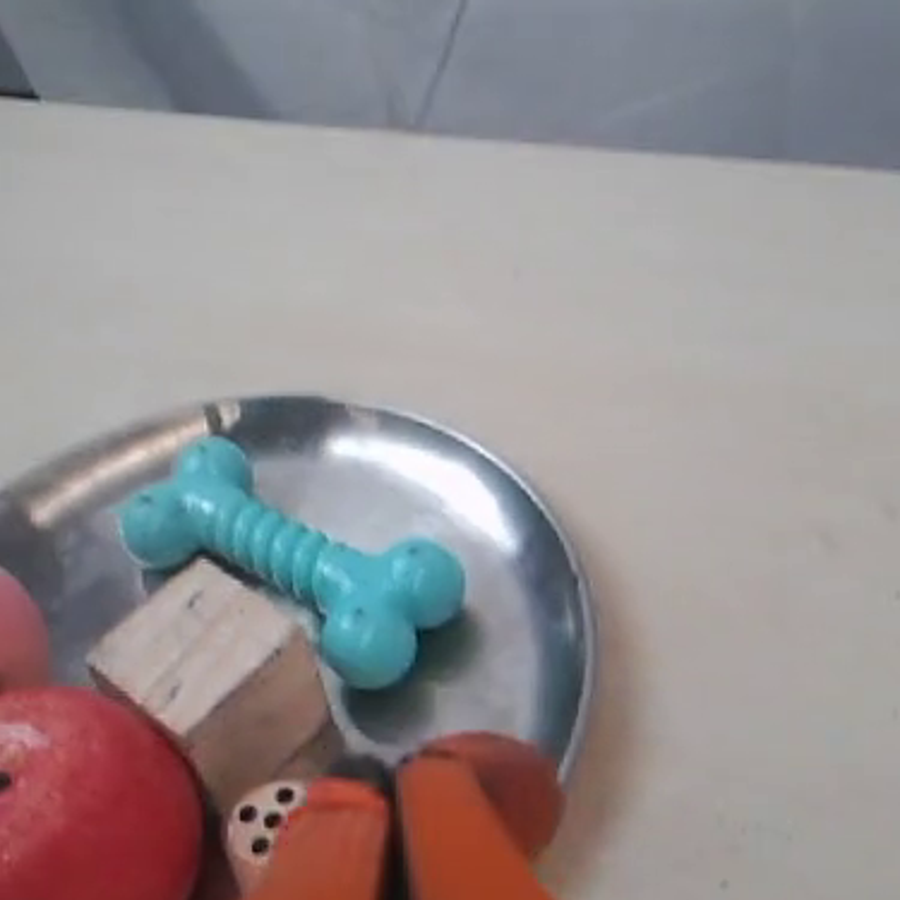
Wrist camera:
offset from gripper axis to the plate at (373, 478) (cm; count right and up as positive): [-1, -7]
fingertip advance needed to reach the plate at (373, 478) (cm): 34
